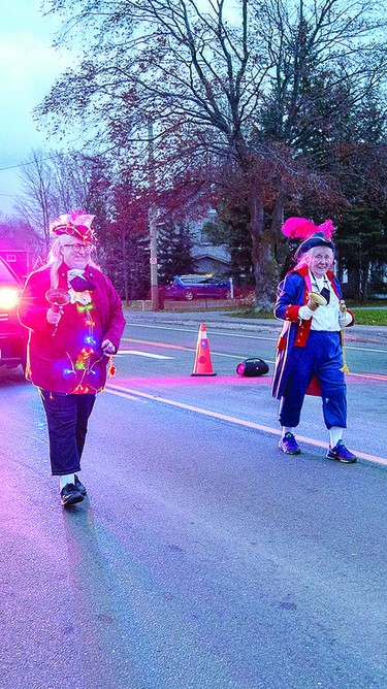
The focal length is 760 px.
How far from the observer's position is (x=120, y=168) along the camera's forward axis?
87.5 ft

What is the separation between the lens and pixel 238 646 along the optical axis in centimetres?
306

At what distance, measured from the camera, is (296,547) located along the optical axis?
4141mm

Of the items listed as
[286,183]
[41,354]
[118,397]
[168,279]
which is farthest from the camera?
[168,279]

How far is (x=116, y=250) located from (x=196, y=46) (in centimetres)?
2311

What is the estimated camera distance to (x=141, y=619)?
3303mm

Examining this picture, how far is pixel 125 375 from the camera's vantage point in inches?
448

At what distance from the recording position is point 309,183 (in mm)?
23422

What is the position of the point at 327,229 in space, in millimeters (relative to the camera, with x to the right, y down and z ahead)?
(1101, -945, 6211)

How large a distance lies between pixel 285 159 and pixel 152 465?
1930 cm

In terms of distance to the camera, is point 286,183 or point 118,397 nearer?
point 118,397

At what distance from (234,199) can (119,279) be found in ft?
70.6

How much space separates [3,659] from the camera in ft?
9.81

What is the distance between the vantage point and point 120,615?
3.35 meters

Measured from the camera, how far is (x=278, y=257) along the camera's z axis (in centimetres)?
3052

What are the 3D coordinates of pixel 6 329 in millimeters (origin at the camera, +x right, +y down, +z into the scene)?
(-2456, -197, 9945)

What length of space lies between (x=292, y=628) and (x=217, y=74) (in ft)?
80.9

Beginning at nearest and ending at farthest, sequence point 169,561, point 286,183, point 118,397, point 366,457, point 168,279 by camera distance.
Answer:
point 169,561 < point 366,457 < point 118,397 < point 286,183 < point 168,279

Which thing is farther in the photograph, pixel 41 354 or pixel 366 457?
pixel 366 457

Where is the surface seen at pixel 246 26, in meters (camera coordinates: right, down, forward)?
(1.80, -10.86, 25.81)

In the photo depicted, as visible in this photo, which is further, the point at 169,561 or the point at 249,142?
the point at 249,142

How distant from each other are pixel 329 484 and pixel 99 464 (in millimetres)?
1833

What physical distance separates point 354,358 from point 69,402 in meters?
9.70
